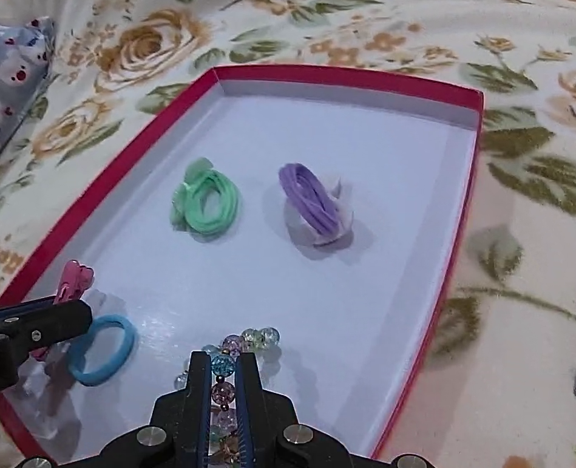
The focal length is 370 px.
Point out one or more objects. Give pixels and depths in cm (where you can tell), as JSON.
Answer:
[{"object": "blue hair ring", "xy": [102, 351]}, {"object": "red-rimmed white tray", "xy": [372, 295], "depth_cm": 16.2}, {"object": "purple hair tie", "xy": [311, 205]}, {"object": "pink hair clip", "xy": [74, 281], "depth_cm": 17.2}, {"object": "clear beaded bracelet", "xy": [241, 345]}, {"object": "green hair tie", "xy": [208, 202]}]

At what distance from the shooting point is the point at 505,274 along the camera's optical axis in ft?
0.498

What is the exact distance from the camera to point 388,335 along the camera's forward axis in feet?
0.486

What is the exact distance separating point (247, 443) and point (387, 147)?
0.190 metres

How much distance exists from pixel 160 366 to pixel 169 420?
89mm

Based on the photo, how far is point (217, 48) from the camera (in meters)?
0.399

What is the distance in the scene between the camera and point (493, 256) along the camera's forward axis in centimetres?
16.0

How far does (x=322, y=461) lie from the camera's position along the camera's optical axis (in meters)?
0.066

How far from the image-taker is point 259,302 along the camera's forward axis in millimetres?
172

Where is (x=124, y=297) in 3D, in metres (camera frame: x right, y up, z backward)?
(-0.089, -0.034, -0.189)

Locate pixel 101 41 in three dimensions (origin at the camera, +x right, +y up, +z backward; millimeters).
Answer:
(-260, 295, -452)

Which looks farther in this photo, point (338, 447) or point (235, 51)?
point (235, 51)

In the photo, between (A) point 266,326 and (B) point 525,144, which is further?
(B) point 525,144

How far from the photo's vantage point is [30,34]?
0.482 metres

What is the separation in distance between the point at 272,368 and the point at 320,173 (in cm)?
11.7

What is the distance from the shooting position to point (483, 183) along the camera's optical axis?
0.192 metres

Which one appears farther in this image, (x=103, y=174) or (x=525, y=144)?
(x=103, y=174)

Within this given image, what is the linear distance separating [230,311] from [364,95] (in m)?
0.174
